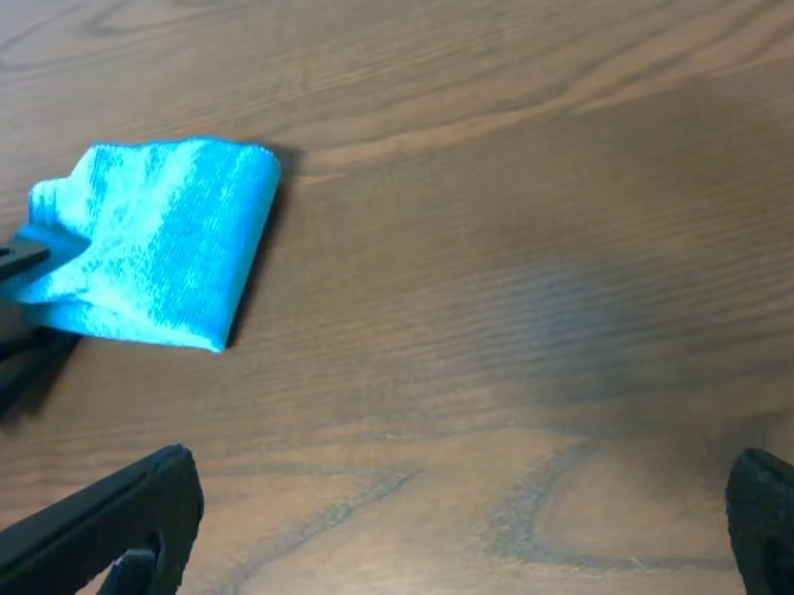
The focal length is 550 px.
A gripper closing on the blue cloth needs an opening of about 11.8 centimetres.
